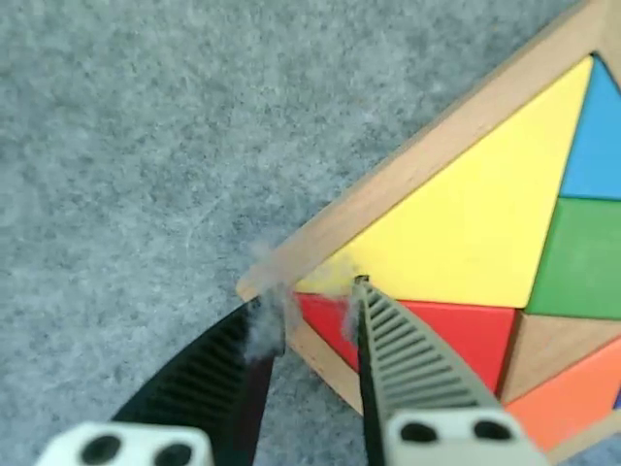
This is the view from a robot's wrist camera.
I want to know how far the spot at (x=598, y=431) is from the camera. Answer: 5.3 inches
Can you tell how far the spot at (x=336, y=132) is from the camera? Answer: 4.6 inches
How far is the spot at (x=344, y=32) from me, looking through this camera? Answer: 4.3 inches
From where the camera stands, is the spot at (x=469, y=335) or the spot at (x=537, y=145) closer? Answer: the spot at (x=537, y=145)
